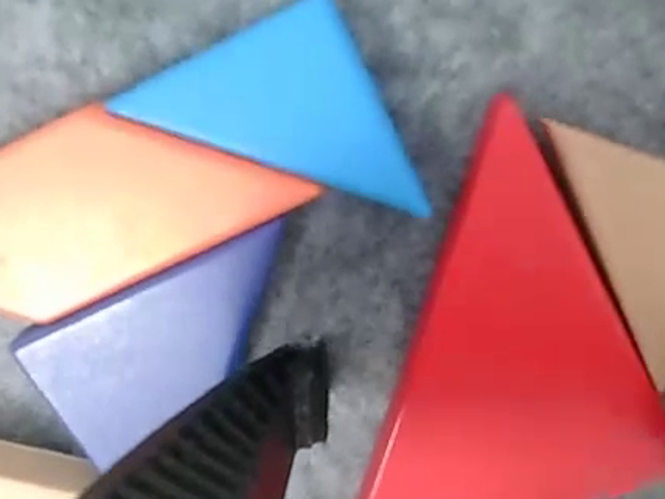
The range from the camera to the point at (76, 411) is 4.5 inches.
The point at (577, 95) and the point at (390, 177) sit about 1.2 inches from each other.
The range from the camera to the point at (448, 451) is 4.5 inches.
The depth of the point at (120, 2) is 4.0 inches.
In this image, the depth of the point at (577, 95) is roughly 4.1 inches.
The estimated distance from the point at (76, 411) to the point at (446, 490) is 2.4 inches.
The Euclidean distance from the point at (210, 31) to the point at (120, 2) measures 0.5 inches.
